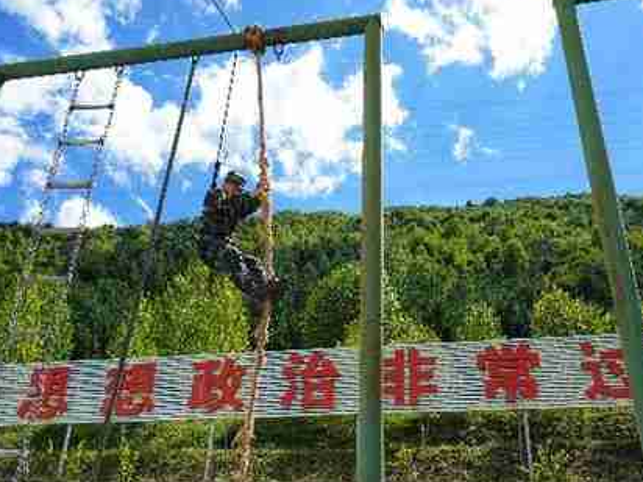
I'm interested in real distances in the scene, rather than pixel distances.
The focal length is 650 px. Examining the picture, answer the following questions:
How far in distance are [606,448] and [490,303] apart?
74.5 feet

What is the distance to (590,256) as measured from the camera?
41560 mm

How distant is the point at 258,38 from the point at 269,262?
148cm

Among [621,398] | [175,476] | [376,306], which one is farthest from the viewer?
[175,476]

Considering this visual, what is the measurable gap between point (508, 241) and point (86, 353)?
102 feet

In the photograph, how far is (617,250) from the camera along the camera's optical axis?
3.18 metres

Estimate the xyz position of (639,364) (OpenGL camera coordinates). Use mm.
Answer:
(1440, -562, -3009)

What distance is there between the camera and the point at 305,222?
209 feet

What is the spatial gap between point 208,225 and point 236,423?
1176 cm

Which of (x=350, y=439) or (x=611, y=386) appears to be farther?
(x=350, y=439)

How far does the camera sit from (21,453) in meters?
4.65

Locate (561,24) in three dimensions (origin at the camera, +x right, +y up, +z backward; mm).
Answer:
(1381, 1253, -3869)

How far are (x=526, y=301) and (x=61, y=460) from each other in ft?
93.1

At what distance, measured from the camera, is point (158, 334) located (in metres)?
20.7

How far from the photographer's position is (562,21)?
12.7 ft

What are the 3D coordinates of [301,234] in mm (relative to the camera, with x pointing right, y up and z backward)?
(-1660, 504, -53941)

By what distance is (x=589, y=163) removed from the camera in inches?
136

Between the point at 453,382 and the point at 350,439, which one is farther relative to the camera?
the point at 350,439

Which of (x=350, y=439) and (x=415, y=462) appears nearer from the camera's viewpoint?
(x=415, y=462)

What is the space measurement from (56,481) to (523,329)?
2579 cm

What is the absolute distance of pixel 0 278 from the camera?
45186mm

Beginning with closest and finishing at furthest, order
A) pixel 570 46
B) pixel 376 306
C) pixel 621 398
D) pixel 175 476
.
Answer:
pixel 376 306 < pixel 570 46 < pixel 621 398 < pixel 175 476

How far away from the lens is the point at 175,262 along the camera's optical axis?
4806 centimetres
